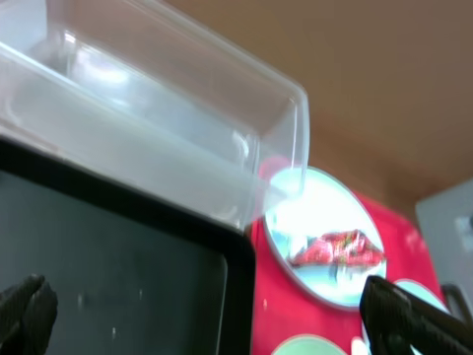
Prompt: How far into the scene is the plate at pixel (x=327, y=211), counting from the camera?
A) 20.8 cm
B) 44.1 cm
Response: B

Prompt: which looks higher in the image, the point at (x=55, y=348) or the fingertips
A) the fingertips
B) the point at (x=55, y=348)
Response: A

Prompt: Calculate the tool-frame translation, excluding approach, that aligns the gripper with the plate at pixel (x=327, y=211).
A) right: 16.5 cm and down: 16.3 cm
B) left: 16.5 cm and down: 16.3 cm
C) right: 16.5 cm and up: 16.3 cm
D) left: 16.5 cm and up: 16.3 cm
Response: A

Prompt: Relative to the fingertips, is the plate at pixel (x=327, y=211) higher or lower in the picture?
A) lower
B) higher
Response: B

